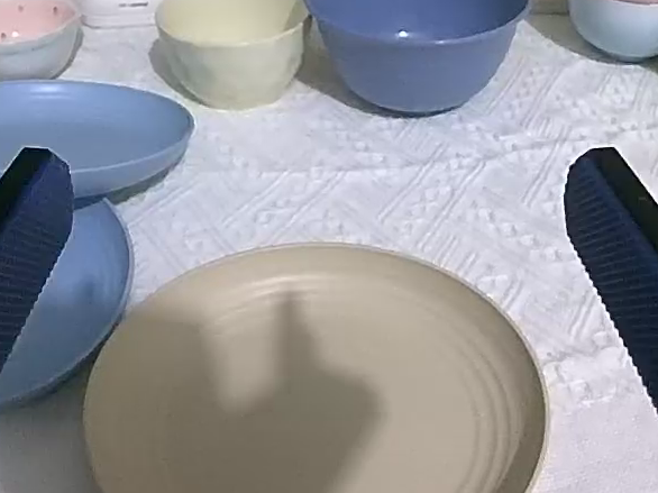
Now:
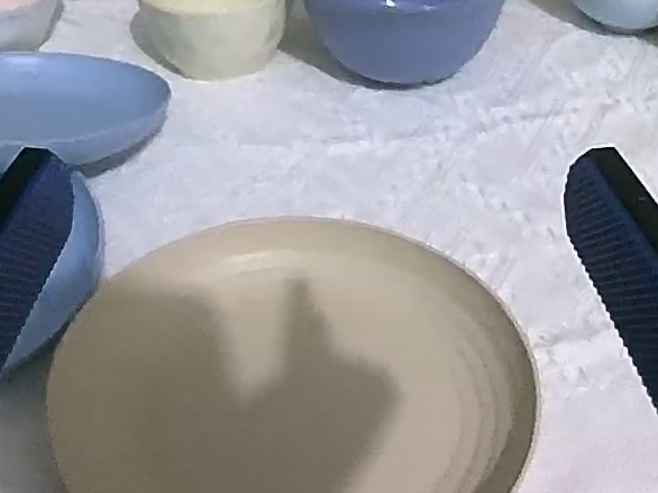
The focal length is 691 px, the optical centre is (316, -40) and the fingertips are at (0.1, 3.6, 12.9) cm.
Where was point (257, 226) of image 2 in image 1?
[276, 251]
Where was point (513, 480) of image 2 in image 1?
[522, 490]
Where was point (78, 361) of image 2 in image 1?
[108, 381]
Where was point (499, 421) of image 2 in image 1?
[510, 434]
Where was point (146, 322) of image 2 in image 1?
[168, 342]
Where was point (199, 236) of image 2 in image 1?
[222, 261]
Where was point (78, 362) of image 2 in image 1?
[108, 382]
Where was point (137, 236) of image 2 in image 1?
[162, 261]
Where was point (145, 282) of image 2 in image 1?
[170, 305]
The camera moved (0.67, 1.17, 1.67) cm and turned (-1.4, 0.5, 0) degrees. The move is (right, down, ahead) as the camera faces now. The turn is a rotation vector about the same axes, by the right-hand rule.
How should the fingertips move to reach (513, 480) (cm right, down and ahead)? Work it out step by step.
Match in image 1: (522, 490)
Lens distortion: too large to triangulate
Depth by eye: about 18.4 cm
Right of the camera: about 6.9 cm
Down from the camera: about 18.2 cm
Offset = (right, down, depth) - fingertips = (6.9, 18.2, 18.4) - (0.1, 3.6, 12.9) = (6.8, 14.6, 5.5) cm
Would closing now pinch that exact spot? no
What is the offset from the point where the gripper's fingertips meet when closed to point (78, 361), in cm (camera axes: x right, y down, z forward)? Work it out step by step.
Match in image 1: (108, 381)
Lens distortion: too large to triangulate
Depth by eye: about 23.7 cm
Right of the camera: about -9.8 cm
Down from the camera: about 16.5 cm
Offset = (right, down, depth) - fingertips = (-9.8, 16.5, 23.7) - (0.1, 3.6, 12.9) = (-9.9, 12.9, 10.8) cm
Would closing now pinch that exact spot? no
